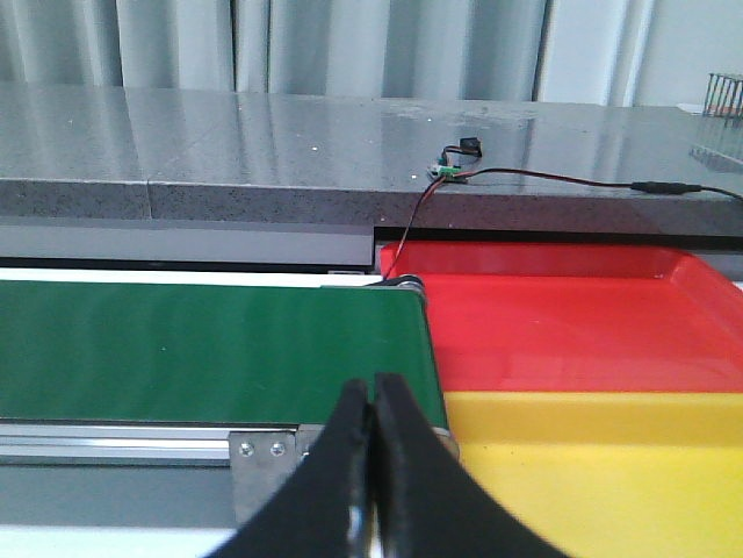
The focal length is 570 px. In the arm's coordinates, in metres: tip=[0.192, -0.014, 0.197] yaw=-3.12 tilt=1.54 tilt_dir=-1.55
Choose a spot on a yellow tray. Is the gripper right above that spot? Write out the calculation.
Yellow tray: pixel (618, 476)
Spot straight below the gripper: below the image
Gap right in the image ~ 0.150 m
Gap up in the image ~ 0.183 m
Image right, in the arm's axes = (cos(yaw), sin(yaw)) = (cos(-3.12), sin(-3.12)) = (-1.000, -0.022)
Image up, in the arm's axes = (-sin(yaw), cos(yaw)) = (0.022, -1.000)
Move = gap right * image right + gap up * image up = 0.150 * (-1.000, -0.022) + 0.183 * (0.022, -1.000) = (-0.146, -0.186) m
New position = tip + move = (0.192, -0.014) + (-0.146, -0.186) = (0.046, -0.200) m
Length of the move = sqrt((-0.146)**2 + (-0.186)**2) = 0.236 m
Lined up (within 0.02 m)? 0.236 >= 0.02, so no
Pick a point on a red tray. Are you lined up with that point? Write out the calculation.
Red tray: pixel (527, 316)
Spot straight below the gripper: below the image
Gap right in the image ~ 0.144 m
Gap up in the image ~ 0.378 m
Image right, in the arm's axes = (cos(yaw), sin(yaw)) = (cos(-3.12), sin(-3.12)) = (-1.000, -0.022)
Image up, in the arm's axes = (-sin(yaw), cos(yaw)) = (0.022, -1.000)
Move = gap right * image right + gap up * image up = 0.144 * (-1.000, -0.022) + 0.378 * (0.022, -1.000) = (-0.136, -0.381) m
New position = tip + move = (0.192, -0.014) + (-0.136, -0.381) = (0.056, -0.395) m
Length of the move = sqrt((-0.136)**2 + (-0.381)**2) = 0.405 m
Lined up (within 0.02 m)? 0.405 >= 0.02, so no
